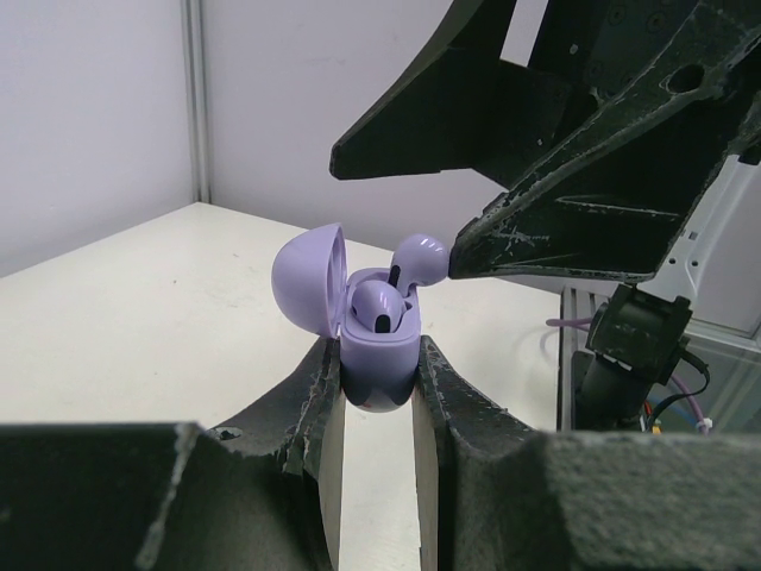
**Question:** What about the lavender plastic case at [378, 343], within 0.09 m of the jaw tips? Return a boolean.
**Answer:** true

